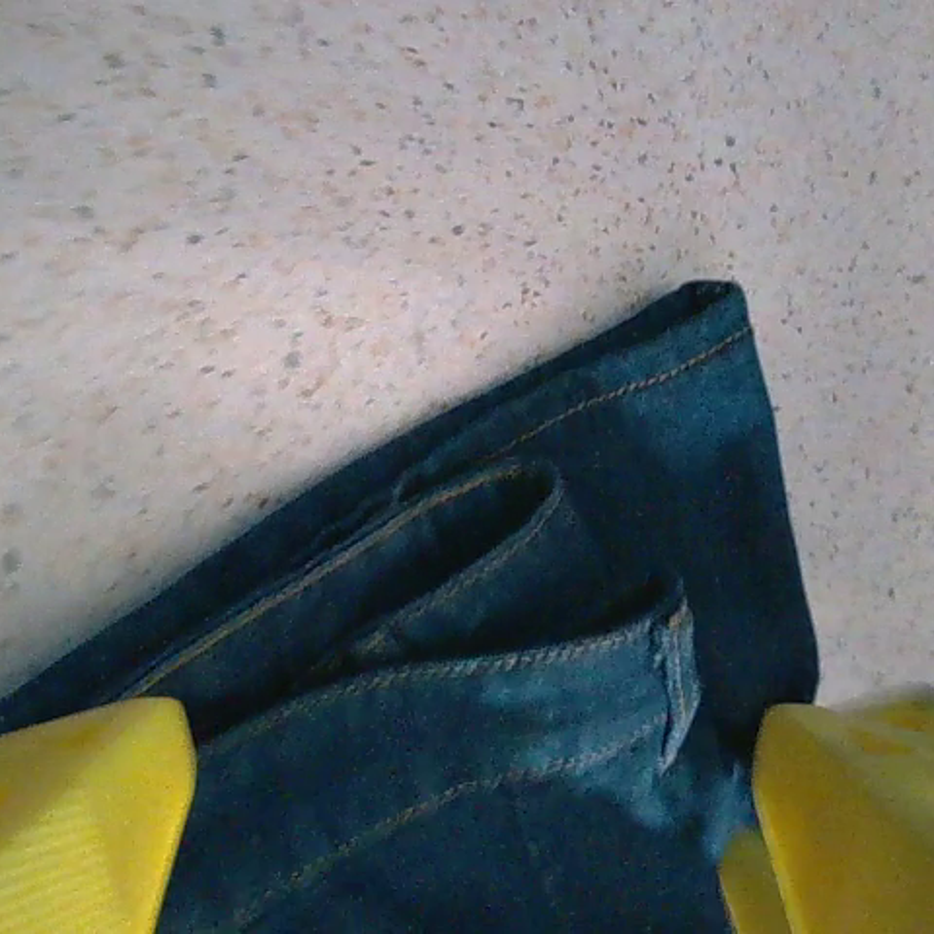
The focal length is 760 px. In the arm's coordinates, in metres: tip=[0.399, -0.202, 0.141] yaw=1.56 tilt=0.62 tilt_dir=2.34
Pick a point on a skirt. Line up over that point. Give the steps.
Skirt: at (576, 643)
Where the gripper would land: (283, 585)
Offset right in the picture: about 0.066 m
Offset up in the picture: about -0.015 m
Picture right, in the arm's axes = (cos(yaw), sin(yaw)) = (cos(1.56), sin(1.56)) = (0.011, 1.000)
Picture up, in the arm's axes = (-sin(yaw), cos(yaw)) = (-1.000, 0.011)
Move = offset right * picture right + offset up * picture up = 0.066 * (0.011, 1.000) + (-0.015) * (-1.000, 0.011) = (0.016, 0.066) m
Target = tip + move = (0.399, -0.202) + (0.016, 0.066) = (0.415, -0.136) m
Length of the move = sqrt(0.016^2 + 0.066^2) = 0.068 m
Lined up before the move (within 0.02 m)? 0.068 >= 0.02, so no
